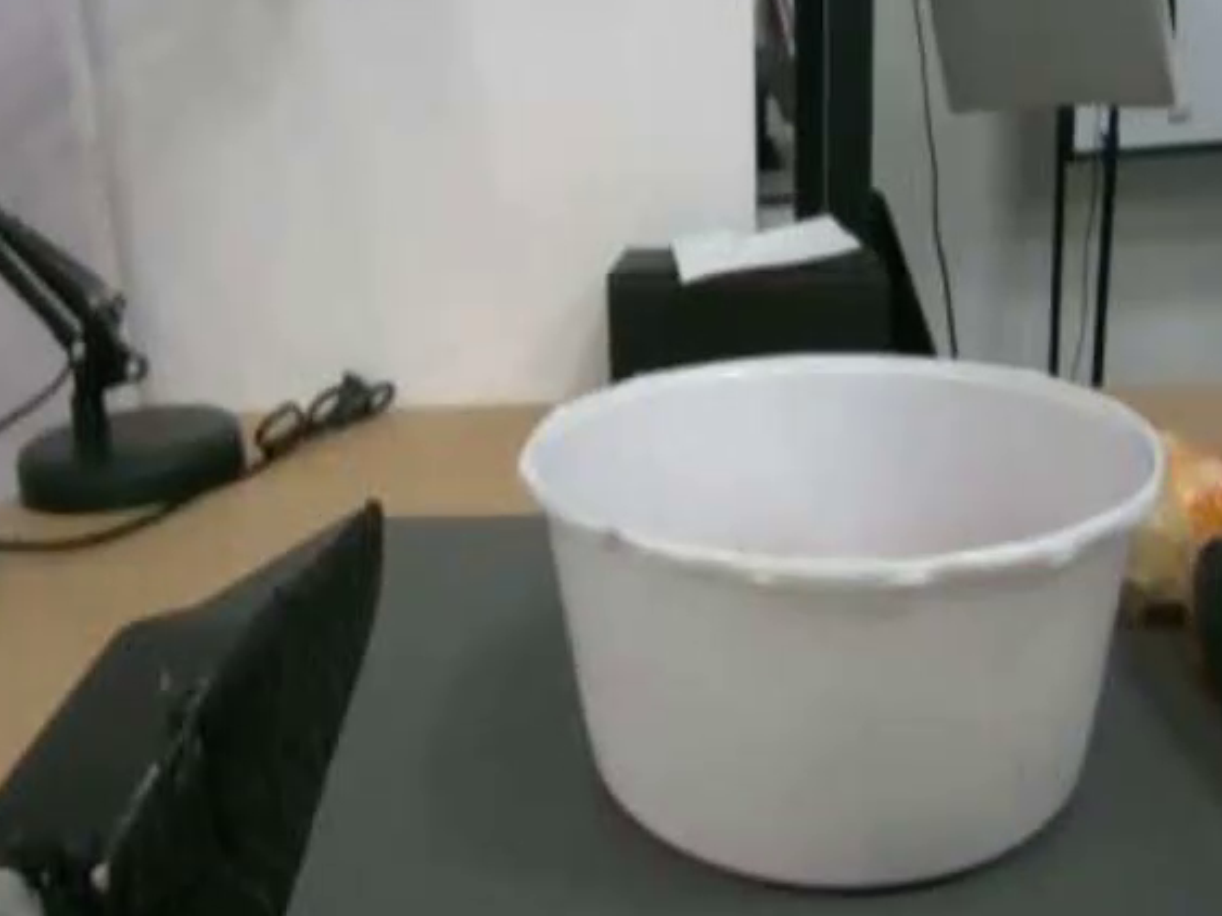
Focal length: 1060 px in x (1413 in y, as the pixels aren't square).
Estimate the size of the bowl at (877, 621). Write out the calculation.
Actual size ≈ 17.6 cm
Edge pixels: (565, 621), (1114, 621)
Apparent size = 1114 - 565 = 549 px
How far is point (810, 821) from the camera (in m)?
0.322
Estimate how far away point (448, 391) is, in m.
0.878
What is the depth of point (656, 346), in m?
0.734
